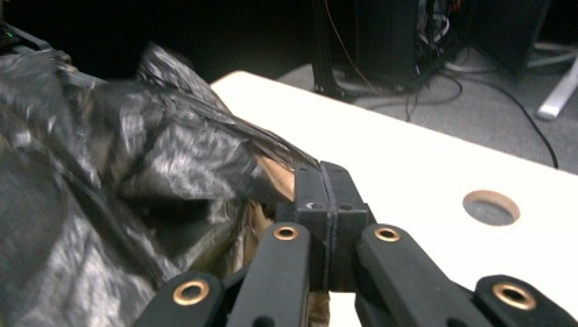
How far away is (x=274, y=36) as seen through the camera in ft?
4.66

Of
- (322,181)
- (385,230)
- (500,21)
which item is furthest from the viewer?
(500,21)

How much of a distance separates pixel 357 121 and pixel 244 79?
0.29m

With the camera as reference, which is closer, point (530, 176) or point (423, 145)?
point (530, 176)

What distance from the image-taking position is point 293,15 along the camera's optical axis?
4.719 ft

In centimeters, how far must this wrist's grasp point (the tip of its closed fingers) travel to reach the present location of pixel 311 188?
2.3

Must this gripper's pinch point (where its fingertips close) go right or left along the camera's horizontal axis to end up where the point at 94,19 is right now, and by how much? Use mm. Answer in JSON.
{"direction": "left", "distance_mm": 626}

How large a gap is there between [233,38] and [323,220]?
135.2 centimetres

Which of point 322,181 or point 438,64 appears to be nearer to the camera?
point 322,181

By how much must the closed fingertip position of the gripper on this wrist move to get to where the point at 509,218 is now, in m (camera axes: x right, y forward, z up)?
(0.204, 0.171, -0.047)

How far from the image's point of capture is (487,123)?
1368 millimetres

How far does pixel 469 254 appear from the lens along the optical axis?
26.5 cm

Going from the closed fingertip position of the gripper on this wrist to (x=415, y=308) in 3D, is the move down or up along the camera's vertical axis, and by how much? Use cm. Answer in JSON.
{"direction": "down", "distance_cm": 1.7}

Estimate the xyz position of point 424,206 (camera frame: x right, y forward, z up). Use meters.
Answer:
(0.143, 0.311, -0.045)

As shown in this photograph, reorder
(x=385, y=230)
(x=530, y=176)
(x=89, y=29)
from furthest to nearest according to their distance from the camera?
(x=89, y=29) → (x=530, y=176) → (x=385, y=230)

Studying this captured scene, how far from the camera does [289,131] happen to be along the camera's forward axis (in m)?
0.46

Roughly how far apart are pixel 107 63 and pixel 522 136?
166.4 centimetres

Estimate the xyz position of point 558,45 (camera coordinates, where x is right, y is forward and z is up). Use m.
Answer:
(1.478, 1.618, 0.647)

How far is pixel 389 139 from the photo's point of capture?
399mm

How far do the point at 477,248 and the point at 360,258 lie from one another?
10.06 inches

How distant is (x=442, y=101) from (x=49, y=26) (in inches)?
65.61

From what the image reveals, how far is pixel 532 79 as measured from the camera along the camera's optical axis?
5.056 feet

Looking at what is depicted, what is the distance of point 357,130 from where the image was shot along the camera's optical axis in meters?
0.43

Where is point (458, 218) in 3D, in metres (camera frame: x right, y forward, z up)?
(0.169, 0.293, -0.055)

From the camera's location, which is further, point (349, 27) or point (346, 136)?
point (349, 27)

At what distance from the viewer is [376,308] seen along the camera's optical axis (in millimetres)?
66

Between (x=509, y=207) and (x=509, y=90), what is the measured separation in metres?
1.58
